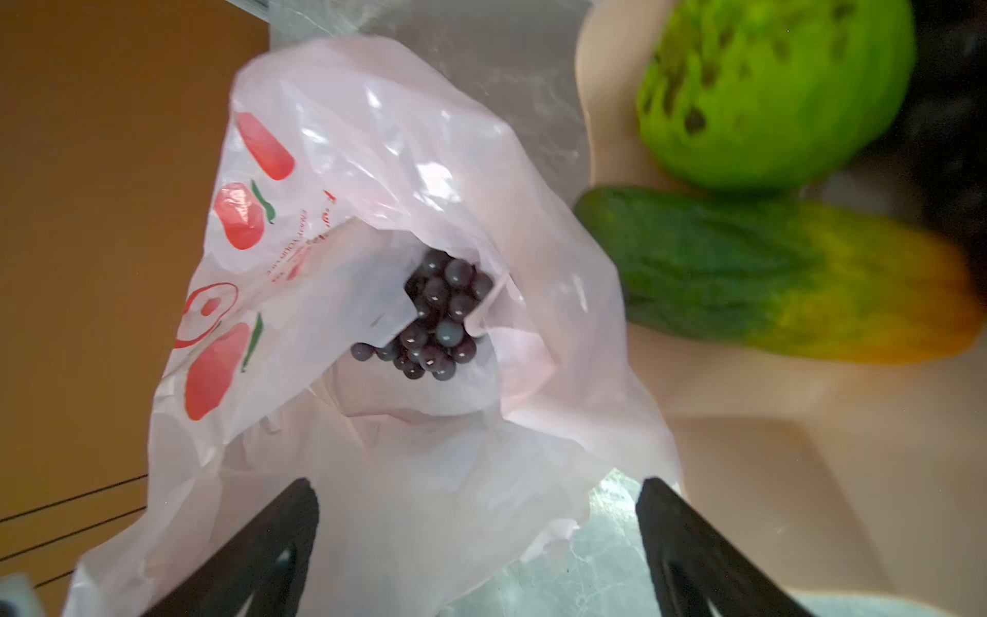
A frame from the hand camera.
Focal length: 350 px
**Question:** left/right + up/down from the gripper's centerline to the bumpy green ball at x=776, y=82
A rough figure will do.
**Answer:** Right by 76 millimetres, then up by 94 millimetres.

**Question:** Test item: indicate whether the green leaf at x=269, y=209 is located left or right of the gripper.
**Answer:** Left.

**Question:** After going 69 millimetres forward, am I still short of the bumpy green ball at x=776, y=82?
**Answer:** No.

**Question:** how far up or down should you move the gripper, in its own frame, to line up on the green leaf at x=269, y=209? A rough figure will do.
**Answer:** Up by 22 millimetres.

**Question:** How far should the end effector advance along its axis to be level with the green leaf at x=269, y=209? A rough figure will do.
**Answer:** 221 millimetres.

